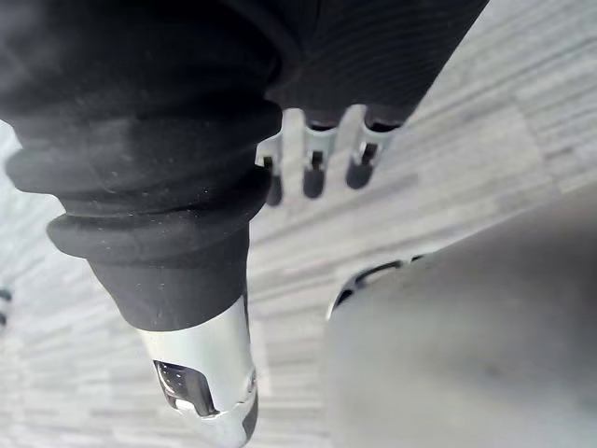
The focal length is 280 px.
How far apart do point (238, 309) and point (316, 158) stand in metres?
0.114

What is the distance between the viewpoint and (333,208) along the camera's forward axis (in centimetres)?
64.6

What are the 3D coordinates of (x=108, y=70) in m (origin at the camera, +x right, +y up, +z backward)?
(-0.025, 0.023, -0.039)

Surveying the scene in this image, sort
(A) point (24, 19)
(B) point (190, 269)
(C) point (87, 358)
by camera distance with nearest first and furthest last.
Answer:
1. (A) point (24, 19)
2. (B) point (190, 269)
3. (C) point (87, 358)

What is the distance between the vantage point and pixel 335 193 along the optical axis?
648 millimetres

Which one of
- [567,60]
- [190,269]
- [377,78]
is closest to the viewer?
[190,269]

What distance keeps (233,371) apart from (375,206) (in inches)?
21.99

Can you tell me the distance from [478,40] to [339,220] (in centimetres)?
42.9

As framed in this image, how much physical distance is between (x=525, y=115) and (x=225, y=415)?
0.631m

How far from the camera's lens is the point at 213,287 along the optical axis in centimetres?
6.7

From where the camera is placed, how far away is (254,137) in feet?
0.201

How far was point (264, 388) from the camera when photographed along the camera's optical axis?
2.274 ft

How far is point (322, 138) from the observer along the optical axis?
137 millimetres

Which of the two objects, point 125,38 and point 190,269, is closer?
point 125,38

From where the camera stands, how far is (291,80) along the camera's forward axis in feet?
0.259

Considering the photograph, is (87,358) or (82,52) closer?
(82,52)

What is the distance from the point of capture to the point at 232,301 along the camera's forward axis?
0.240 ft

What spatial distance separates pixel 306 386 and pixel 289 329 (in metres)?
0.128

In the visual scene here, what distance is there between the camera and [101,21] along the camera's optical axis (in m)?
0.036

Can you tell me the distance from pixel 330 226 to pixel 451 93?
0.349 metres

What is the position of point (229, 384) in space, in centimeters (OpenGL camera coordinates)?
(-1.8, -4.3, -8.2)

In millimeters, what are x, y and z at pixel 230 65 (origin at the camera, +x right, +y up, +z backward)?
(-11, 31, -51)

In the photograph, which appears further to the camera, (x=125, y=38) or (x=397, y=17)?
(x=397, y=17)
